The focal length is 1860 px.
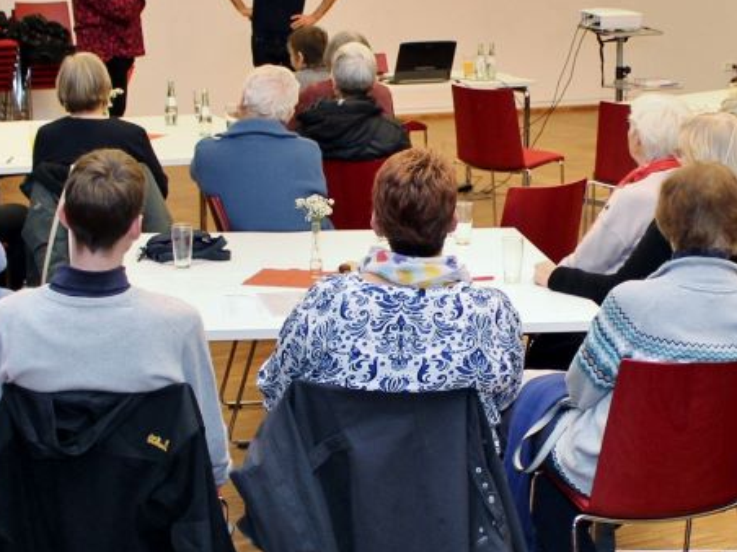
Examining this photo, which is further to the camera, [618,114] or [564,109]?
[564,109]

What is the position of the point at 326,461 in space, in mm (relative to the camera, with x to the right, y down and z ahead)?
(-84, 383, 3840)

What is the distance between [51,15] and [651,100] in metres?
7.32

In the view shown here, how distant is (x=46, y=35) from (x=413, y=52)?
285 centimetres

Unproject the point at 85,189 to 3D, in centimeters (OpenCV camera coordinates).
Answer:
(-57, -18, 391)

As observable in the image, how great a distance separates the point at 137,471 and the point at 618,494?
110cm

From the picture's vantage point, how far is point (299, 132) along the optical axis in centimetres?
722

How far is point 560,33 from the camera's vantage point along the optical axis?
14.6m

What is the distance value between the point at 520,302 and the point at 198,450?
1.51 metres

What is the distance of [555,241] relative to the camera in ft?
20.8

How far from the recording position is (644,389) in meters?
4.03

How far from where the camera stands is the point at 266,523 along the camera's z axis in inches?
149

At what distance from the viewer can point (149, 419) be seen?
3.75m

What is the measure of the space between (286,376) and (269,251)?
75.5 inches

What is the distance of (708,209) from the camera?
13.6 ft

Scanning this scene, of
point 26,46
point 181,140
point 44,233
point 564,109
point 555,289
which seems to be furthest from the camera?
point 564,109

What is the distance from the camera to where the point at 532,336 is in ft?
18.3

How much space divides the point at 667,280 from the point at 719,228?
0.56 feet

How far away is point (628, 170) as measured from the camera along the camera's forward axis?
8491mm

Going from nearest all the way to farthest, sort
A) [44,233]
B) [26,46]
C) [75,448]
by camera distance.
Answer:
1. [75,448]
2. [44,233]
3. [26,46]

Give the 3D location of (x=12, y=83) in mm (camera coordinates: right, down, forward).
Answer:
(-2205, -1195, 11997)

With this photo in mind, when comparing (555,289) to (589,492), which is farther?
(555,289)

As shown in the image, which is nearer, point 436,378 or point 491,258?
point 436,378
